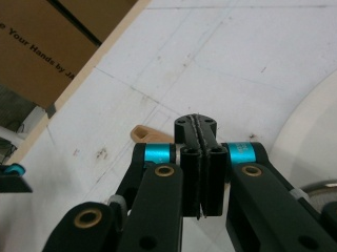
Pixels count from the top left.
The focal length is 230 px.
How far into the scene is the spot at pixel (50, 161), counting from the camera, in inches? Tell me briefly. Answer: 12.0 inches, roughly.
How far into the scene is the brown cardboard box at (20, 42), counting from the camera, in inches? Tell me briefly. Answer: 57.9 inches, roughly.
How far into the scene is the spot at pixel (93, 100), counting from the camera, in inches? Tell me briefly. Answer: 12.7 inches, roughly.
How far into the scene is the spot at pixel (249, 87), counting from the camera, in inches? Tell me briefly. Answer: 6.8 inches, roughly.
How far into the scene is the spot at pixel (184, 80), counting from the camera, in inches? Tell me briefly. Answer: 8.8 inches, roughly.
